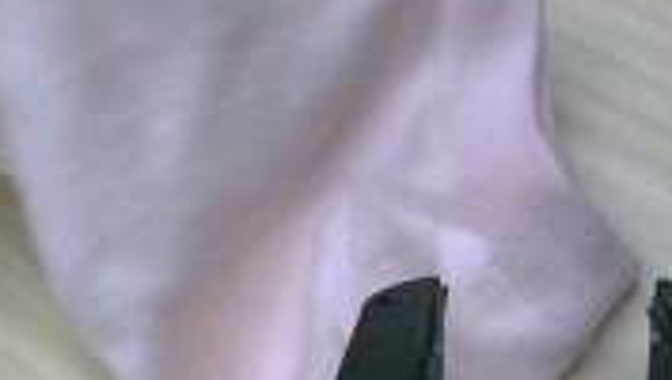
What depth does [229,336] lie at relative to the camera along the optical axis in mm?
144

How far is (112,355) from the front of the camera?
0.491ft

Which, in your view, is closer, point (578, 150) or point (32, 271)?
point (578, 150)

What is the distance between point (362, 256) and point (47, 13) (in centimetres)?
7.0

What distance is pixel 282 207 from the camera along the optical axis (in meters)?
0.148

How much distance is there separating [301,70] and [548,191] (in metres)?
0.049

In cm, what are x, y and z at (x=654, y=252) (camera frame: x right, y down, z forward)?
(5.7, 1.1, 14.1)

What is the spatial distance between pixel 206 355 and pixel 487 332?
4.8cm

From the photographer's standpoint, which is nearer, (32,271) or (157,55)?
(157,55)

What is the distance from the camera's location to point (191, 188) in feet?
0.495

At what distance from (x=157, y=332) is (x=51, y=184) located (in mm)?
31

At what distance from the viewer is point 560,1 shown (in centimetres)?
17.0

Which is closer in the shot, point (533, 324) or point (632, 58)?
point (533, 324)

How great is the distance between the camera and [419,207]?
14.5cm

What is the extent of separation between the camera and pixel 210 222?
0.150 m

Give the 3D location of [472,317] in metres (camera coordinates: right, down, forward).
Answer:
(0.023, 0.021, 0.137)

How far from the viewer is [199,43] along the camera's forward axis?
155mm

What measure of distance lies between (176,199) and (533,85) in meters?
0.067

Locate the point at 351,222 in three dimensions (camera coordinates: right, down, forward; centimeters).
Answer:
(0.3, 0.6, 14.5)

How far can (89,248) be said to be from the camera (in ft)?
0.496

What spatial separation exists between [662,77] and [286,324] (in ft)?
0.280
